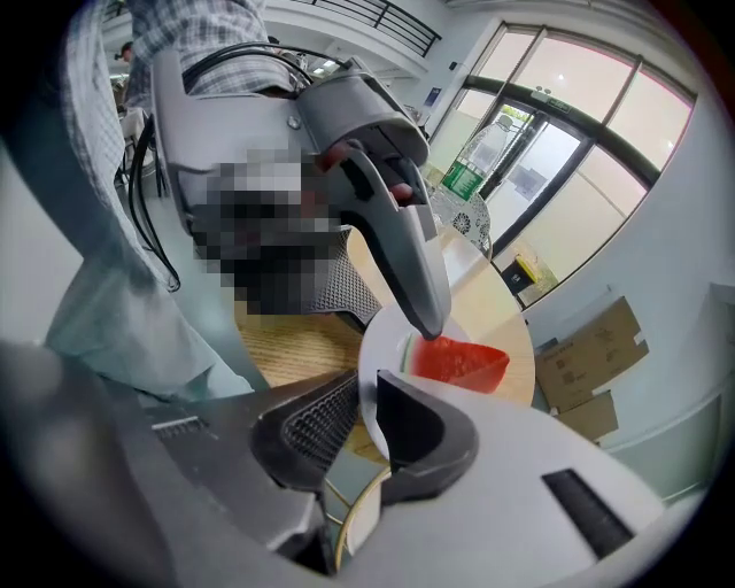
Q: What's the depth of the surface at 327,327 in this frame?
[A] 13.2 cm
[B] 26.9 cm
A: [A] 13.2 cm
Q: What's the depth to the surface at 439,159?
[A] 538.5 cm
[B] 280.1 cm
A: [B] 280.1 cm
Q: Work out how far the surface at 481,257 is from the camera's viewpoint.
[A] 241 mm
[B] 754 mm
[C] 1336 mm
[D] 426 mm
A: [D] 426 mm
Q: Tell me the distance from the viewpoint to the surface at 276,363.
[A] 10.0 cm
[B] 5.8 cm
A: [A] 10.0 cm
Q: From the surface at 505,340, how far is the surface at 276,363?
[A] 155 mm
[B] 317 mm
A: [B] 317 mm
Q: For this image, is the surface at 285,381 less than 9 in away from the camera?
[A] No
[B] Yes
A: [B] Yes
